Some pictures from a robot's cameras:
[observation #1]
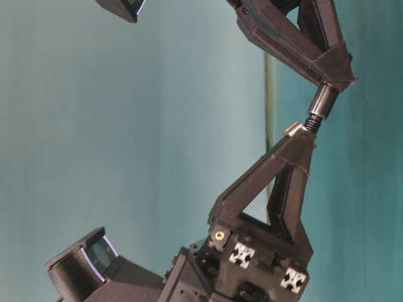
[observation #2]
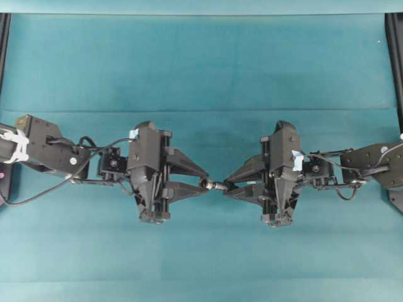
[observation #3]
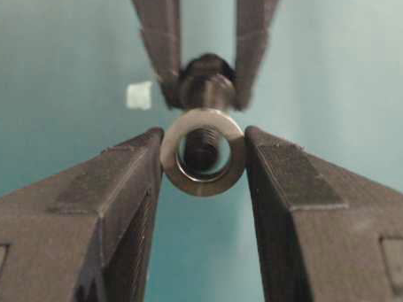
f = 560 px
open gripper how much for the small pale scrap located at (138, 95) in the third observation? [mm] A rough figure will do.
12 mm

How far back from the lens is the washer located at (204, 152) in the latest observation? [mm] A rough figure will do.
158 mm

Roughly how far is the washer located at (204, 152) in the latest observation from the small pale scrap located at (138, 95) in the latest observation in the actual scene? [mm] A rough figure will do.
113 mm

